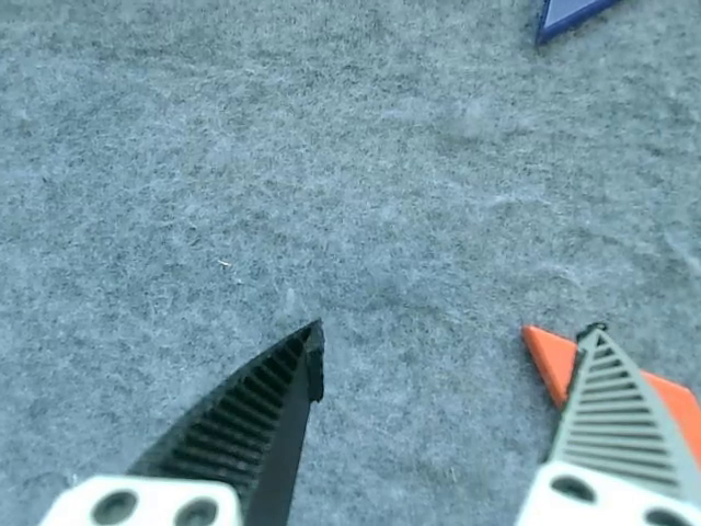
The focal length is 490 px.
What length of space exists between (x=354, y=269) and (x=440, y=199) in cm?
3.8

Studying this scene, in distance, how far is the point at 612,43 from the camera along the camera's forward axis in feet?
0.578

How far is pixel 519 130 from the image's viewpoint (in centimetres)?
17.2

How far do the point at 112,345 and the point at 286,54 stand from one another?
0.398 feet

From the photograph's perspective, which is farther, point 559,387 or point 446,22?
point 446,22

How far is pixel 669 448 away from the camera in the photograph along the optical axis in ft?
0.267

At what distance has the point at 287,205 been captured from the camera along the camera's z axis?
0.173 metres

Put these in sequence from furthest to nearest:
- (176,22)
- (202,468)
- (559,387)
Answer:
1. (176,22)
2. (559,387)
3. (202,468)

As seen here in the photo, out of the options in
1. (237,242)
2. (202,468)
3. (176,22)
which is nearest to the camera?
(202,468)

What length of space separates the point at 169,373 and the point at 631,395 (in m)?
0.134

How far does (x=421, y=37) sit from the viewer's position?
0.183 m

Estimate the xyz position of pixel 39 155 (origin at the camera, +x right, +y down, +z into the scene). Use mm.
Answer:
(-116, -40, 185)

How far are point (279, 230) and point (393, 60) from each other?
0.075m

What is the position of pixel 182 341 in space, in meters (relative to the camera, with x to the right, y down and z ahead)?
(-0.056, 0.026, 0.166)

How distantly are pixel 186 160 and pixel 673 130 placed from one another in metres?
0.169

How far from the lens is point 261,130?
0.180 metres

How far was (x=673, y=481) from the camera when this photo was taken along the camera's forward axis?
0.076m

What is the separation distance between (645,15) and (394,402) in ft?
0.535

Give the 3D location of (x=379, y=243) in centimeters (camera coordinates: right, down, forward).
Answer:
(1.0, -0.7, 16.8)

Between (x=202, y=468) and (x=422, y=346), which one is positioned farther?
(x=422, y=346)

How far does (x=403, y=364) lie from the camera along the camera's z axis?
0.159 m

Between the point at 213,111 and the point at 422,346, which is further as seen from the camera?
the point at 213,111

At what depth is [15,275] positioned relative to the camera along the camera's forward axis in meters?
0.176
